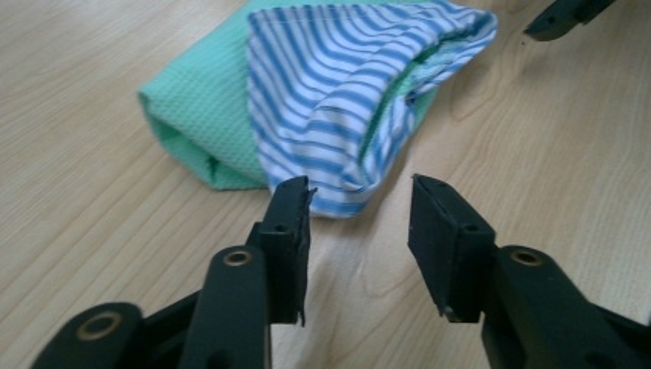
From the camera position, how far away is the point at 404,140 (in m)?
0.153

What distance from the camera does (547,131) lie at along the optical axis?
16.4 centimetres

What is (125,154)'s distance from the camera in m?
0.169

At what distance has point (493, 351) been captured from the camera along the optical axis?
0.067 m

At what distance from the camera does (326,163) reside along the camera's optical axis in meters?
0.139

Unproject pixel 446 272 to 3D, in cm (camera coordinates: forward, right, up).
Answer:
(7.6, 2.8, -2.0)

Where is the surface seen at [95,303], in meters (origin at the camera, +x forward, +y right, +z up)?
(0.134, -0.093, -0.049)

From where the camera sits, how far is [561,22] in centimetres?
15.2

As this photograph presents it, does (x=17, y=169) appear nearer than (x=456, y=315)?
No

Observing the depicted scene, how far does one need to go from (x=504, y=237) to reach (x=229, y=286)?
12.1 centimetres

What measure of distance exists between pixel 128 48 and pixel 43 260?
0.135 meters

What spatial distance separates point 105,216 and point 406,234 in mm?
137

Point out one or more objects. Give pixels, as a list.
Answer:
- folded cloth [330,93]

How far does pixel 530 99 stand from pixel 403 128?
79 mm

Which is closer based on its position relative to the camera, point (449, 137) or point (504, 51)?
point (449, 137)

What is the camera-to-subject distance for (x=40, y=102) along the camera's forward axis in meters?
0.189

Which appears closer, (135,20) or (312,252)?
(312,252)

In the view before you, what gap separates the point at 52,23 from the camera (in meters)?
0.222
